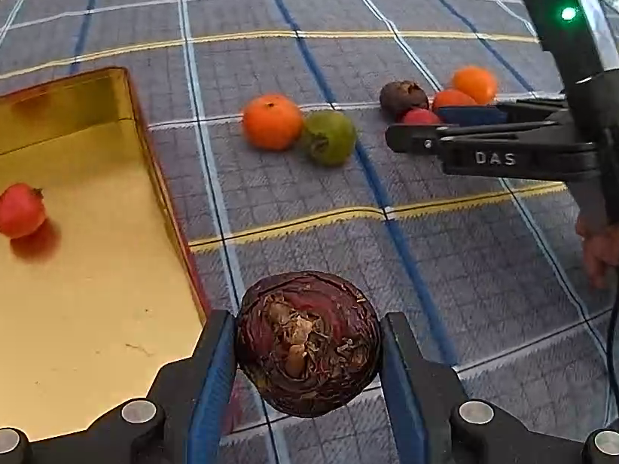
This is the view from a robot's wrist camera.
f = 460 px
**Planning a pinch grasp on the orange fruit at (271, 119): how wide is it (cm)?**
roughly 4.0 centimetres

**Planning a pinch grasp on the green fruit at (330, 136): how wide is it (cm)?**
roughly 3.5 centimetres

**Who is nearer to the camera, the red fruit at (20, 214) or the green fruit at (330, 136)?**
the red fruit

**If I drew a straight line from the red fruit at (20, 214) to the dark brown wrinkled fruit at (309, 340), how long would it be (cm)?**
roughly 20.7 centimetres

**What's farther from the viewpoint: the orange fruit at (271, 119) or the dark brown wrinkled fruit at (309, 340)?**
the orange fruit

